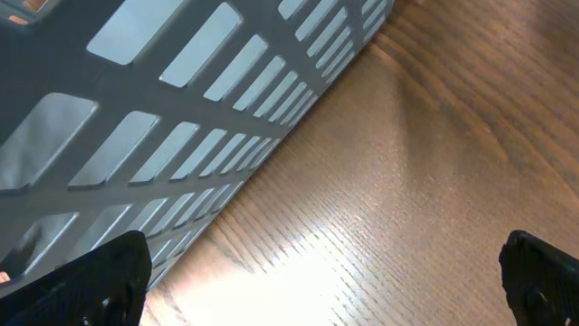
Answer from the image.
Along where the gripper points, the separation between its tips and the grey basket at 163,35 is 0.010 m.
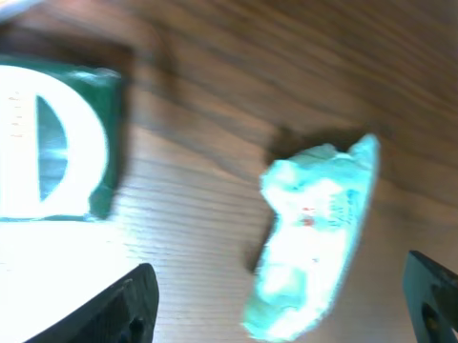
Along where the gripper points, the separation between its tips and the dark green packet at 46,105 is 0.038 m.
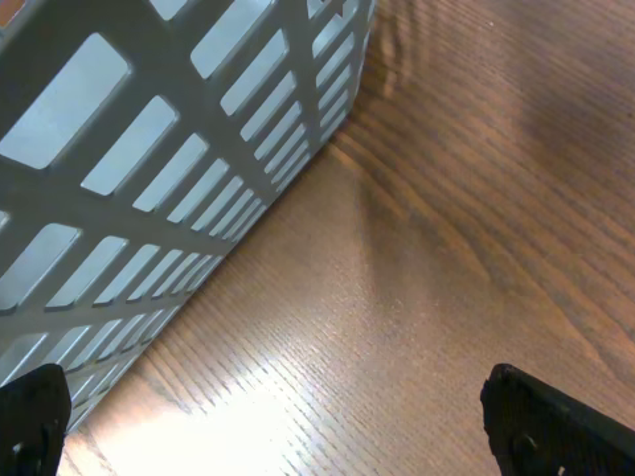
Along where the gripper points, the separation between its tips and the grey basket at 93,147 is 0.012 m.
